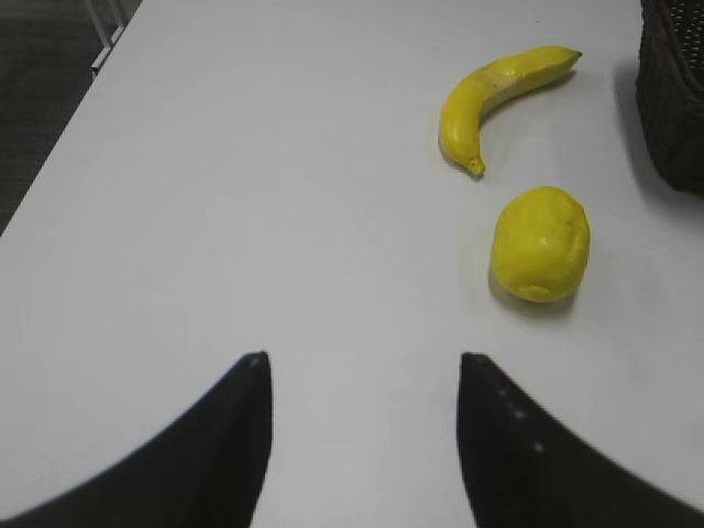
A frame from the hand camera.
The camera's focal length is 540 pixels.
Report the point-to-point distance between the surface at <226, 469> and the surface at <383, 502>.
(A) 7.0 inches
(B) 10.7 inches
B

Is it the case that the surface at <584, 388> is closer to the camera than the surface at <226, 469>?
(A) Yes
(B) No
B

What's the distance to the surface at <419, 418> from the camera position?
(A) 9.0 inches
(B) 14.0 inches
B

How far is the surface at <334, 238> beyond the surface at <383, 502> as seen from the camera?
(A) 4.9 inches
(B) 9.2 inches
(C) 2.6 inches
(D) 17.3 inches
A

How far does the camera sit from the surface at <472, 336>?
(A) 15.4 inches
(B) 26.5 inches
A

How far is the surface at <488, 298> from where the picture was taken?
(A) 67.5 inches
(B) 16.1 inches
(C) 138.1 inches
(D) 33.0 inches
B

How far apart, point to point, are the surface at <419, 418> and the surface at <488, 298>?
(A) 2.0 inches
(B) 9.2 inches
(C) 4.3 inches
C

